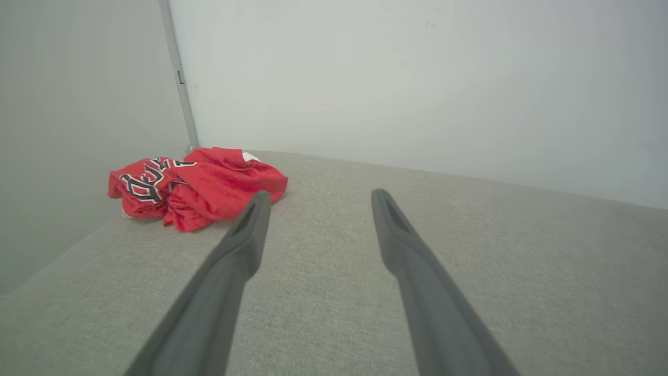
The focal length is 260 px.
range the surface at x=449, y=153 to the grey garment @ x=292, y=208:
Not found.
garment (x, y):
x=195, y=188
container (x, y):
Container not visible.
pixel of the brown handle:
Not in this picture.
